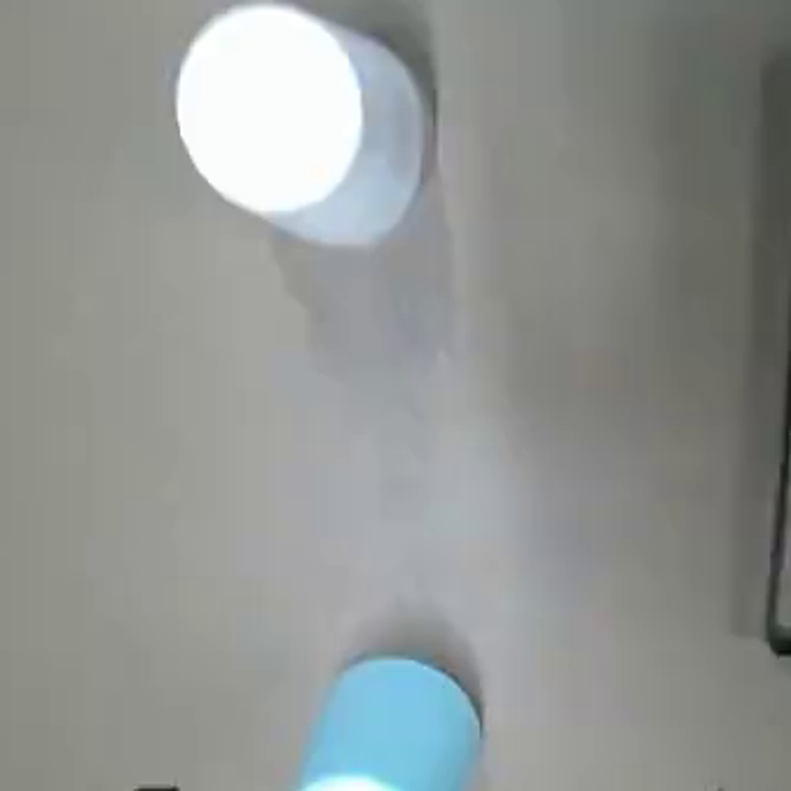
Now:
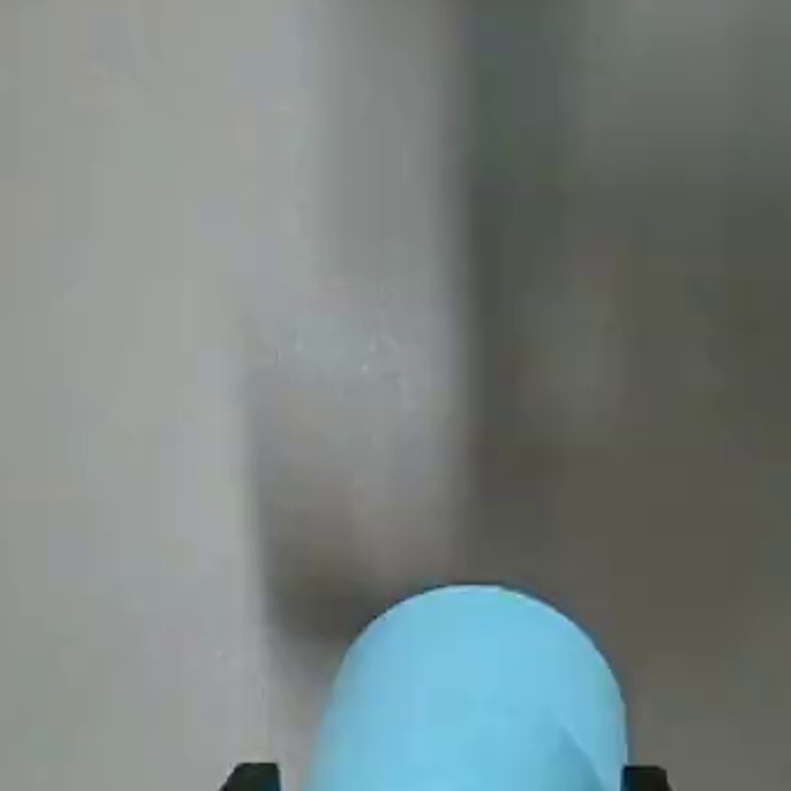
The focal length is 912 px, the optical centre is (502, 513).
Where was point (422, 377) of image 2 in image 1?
[369, 557]
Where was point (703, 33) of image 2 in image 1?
[499, 389]
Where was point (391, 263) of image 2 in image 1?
[350, 502]
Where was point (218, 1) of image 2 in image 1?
[256, 379]
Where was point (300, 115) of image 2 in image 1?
[300, 432]
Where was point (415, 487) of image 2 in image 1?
[369, 611]
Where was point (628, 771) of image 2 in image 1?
on the gripper
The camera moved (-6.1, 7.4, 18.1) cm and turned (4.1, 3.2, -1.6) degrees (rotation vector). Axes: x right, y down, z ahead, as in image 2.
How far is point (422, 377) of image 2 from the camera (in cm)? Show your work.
Match in image 1: (369, 557)
Lens distortion: small
Without the rotation = (369, 557) rotated by (-4.1, -3.2, 1.6) degrees = (313, 619)
Parallax in y = 619 - 377 = 242 px
Pixels from centre = 619 - 513 = 106 px
Depth = (focal length × move down - pixels from centre × move ahead) / parallax = (912 × 7.4 - 106 × 18.1) / 242 = (6748.8 - 1918.6) / 242 = 4830.2 / 242 = 20.0 cm
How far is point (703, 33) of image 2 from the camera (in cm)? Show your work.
Match in image 1: (499, 389)
Lens distortion: small
Without the rotation = (499, 389) rotated by (-4.1, -3.2, 1.6) degrees = (451, 454)
Parallax in y = 454 - 33 = 421 px
Pixels from centre = 454 - 513 = -59 px
Depth = (focal length × move down - pixels from centre × move ahead) / parallax = (912 × 7.4 - (-59) × 18.1) / 421 = (6748.8 - (-1067.9)) / 421 = 7816.7 / 421 = 18.6 cm
